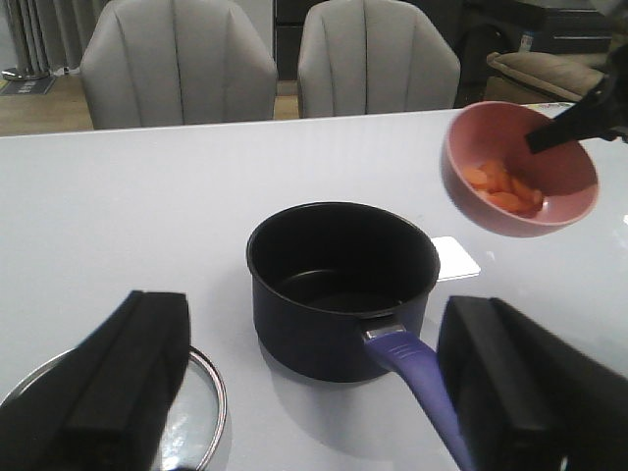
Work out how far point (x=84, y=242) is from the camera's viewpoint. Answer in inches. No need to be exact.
22 inches
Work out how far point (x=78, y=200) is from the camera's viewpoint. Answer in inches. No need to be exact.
26 inches
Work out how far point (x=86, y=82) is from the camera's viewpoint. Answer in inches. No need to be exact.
46 inches
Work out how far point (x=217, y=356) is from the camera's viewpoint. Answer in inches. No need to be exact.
17 inches
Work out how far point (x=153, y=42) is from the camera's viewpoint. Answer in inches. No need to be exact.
50 inches
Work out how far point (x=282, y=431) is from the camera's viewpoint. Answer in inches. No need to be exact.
15 inches
